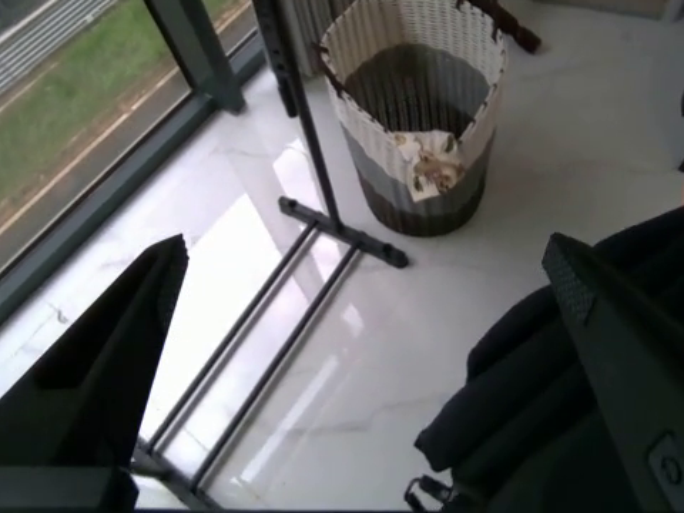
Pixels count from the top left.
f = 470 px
Q: What's the camera's distance to the surface at [302, 227], in m? Roughly is fine. Tell me briefly.
A: Roughly 1.3 m from the viewpoint.
Q: Who's closer to the camera, the surface at [166, 109] or the surface at [399, 426]? Answer in a sentence.
A: The nearer one is the surface at [399, 426].
Q: What's the depth of the surface at [368, 27] in this frame, in m? Roughly is fine. Answer in a sentence.
A: It's roughly 1.1 m from the lens.
Q: Which has the larger distance to the camera, the surface at [428, 312] or the surface at [421, 121]? Answer in a sentence.
A: The surface at [421, 121] is deeper.
Q: So how far away from us is the surface at [529, 137] in this picture, in m? Roughly is fine. Tell me briefly.
A: About 1.4 m from the camera.
Q: Next, the distance between the surface at [428, 312] and the surface at [166, 109]. Report lengths in m. Roughly is fine. Answer in a sentence.
A: I'd say 1.1 m.
Q: need distance the surface at [529, 137] to the surface at [302, 227]
Report lengths in m. Roughly is fine. Answer in a sentence.
A: I'd say 0.7 m.
